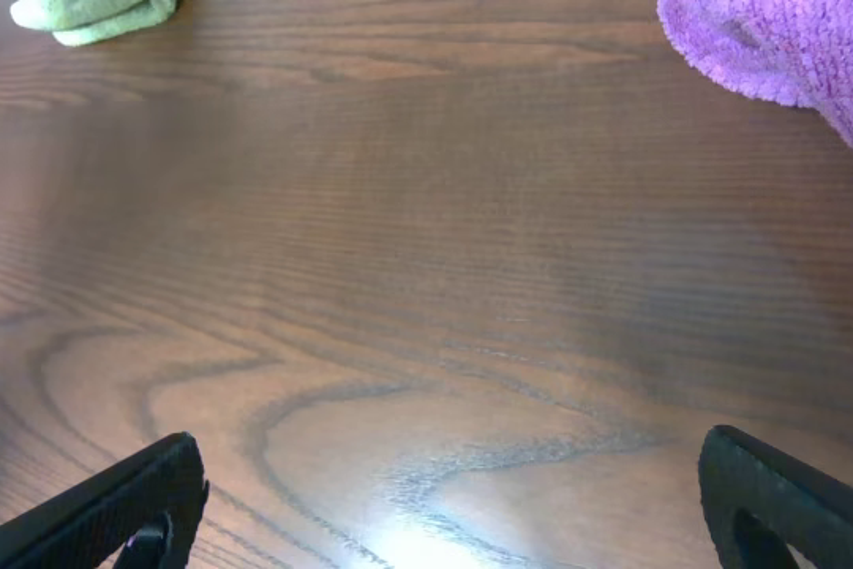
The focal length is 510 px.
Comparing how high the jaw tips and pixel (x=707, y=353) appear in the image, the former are lower.
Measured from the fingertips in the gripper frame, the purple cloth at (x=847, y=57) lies 123 mm right, 69 mm up and 98 mm forward.
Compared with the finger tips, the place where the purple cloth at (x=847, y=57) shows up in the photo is higher.
